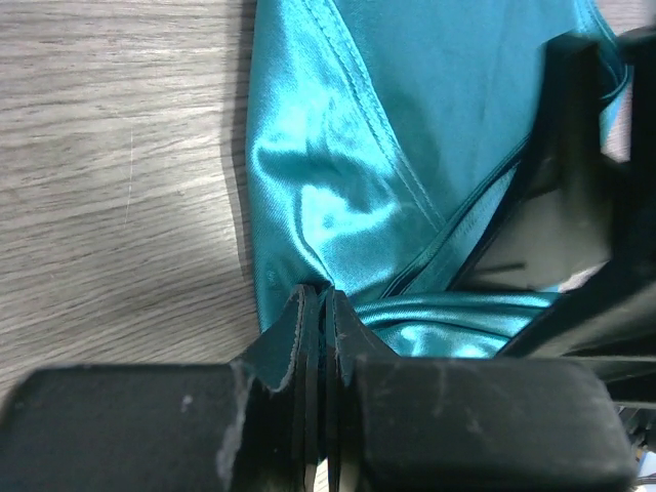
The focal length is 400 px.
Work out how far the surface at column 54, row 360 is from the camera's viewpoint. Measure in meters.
Roughly 0.111 m.

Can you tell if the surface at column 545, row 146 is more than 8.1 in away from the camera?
No.

